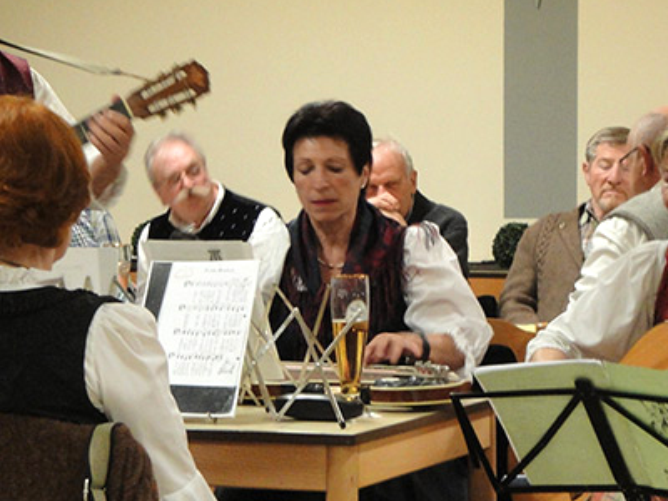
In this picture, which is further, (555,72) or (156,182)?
(555,72)

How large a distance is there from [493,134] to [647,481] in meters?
5.21

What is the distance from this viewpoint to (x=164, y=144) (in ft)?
17.9

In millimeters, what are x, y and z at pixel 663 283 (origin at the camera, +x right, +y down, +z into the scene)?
(682, 67, 2992)

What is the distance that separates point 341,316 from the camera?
2684 millimetres

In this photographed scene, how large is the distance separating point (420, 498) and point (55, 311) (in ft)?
4.57

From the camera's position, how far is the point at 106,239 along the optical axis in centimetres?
508

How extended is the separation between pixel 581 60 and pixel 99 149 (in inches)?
163

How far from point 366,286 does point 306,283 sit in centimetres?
82

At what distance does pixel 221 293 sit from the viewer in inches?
104

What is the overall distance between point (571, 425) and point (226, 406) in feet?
1.99

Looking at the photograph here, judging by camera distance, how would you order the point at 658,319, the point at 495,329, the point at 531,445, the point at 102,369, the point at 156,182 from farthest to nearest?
the point at 156,182 → the point at 495,329 → the point at 658,319 → the point at 531,445 → the point at 102,369

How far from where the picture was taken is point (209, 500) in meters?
2.14

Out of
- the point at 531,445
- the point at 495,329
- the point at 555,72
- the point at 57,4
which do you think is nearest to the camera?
the point at 531,445

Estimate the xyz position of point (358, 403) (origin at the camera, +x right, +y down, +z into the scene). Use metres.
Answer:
(0.04, 0.27, 2.57)

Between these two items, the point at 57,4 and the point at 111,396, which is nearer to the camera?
the point at 111,396

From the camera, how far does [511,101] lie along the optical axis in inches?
289

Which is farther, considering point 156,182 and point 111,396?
point 156,182

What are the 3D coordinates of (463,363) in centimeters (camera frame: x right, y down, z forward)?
(31, 27, 344)

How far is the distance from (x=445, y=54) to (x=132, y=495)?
583cm

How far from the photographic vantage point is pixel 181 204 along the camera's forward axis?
5.30m

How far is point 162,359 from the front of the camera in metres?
2.05

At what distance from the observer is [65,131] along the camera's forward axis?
2.08 m
